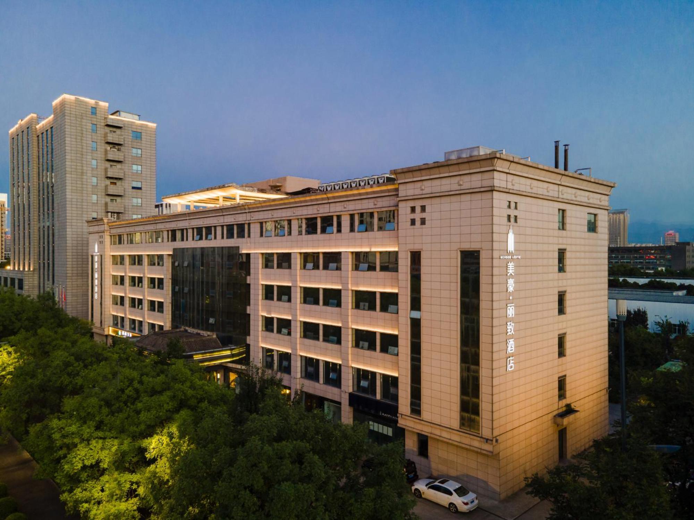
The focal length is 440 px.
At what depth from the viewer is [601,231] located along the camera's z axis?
3562 cm

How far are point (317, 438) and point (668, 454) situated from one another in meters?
17.0

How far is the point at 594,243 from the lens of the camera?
115ft

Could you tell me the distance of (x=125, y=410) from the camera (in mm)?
22641

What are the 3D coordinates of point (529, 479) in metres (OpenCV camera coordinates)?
(8.99, 10.80, 21.47)

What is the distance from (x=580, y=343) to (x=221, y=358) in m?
32.8

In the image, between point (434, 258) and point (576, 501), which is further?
point (434, 258)

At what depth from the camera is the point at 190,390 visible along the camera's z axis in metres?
24.2

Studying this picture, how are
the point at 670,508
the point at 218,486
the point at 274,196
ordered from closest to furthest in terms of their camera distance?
the point at 218,486, the point at 670,508, the point at 274,196

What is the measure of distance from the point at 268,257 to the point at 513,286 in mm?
24451

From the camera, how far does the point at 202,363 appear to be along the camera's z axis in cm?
4306

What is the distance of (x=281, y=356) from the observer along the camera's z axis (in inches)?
1654

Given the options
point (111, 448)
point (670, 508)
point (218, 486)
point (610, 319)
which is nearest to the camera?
point (218, 486)

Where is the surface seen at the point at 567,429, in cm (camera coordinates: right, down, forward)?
(1628, 1252, 3222)

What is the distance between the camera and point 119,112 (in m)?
76.2

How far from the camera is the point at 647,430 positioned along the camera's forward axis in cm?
2127

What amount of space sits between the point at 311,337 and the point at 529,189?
21509 millimetres

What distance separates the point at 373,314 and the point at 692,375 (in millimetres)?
19527

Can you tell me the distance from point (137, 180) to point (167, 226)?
29583 mm

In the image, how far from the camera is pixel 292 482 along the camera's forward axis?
14375mm

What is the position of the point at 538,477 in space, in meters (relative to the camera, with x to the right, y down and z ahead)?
(8.54, 9.74, 19.52)

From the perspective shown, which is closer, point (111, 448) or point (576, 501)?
point (576, 501)

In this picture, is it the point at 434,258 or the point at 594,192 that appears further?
the point at 594,192
